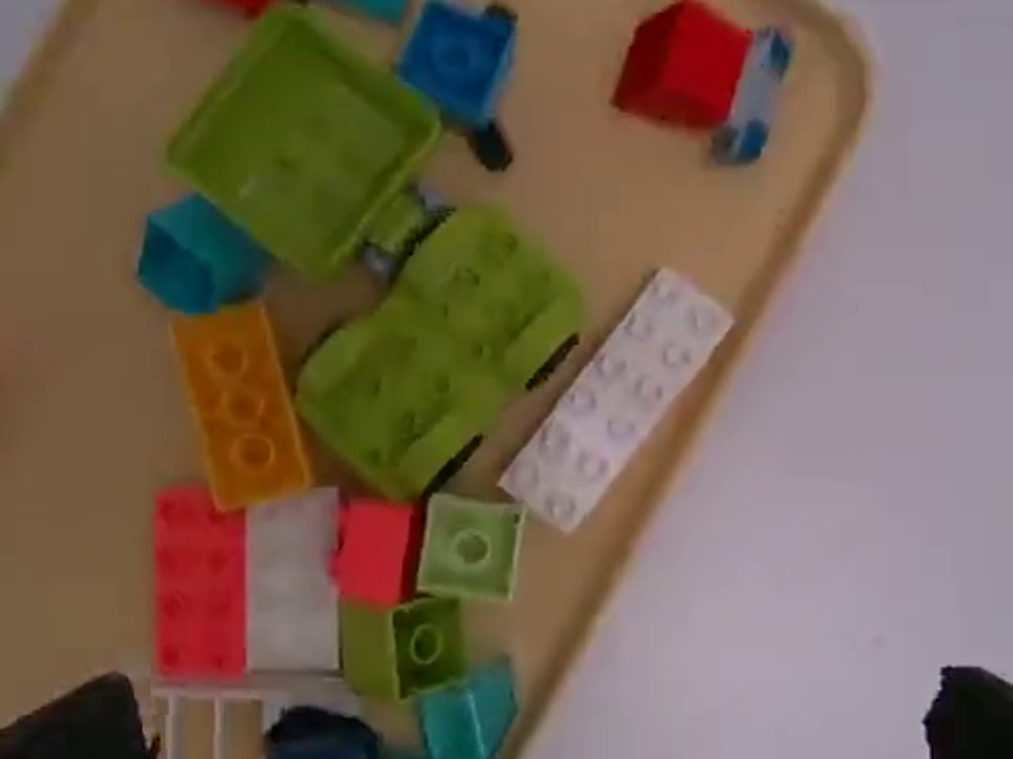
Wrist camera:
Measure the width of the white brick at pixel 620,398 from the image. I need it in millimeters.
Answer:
32 millimeters.
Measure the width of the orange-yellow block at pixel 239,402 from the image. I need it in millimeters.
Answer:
33 millimeters.
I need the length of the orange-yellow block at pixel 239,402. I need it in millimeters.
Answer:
64 millimeters.
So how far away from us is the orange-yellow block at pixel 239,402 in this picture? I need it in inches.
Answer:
10.6 inches.
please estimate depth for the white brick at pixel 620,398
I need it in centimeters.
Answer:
28.5 centimeters.
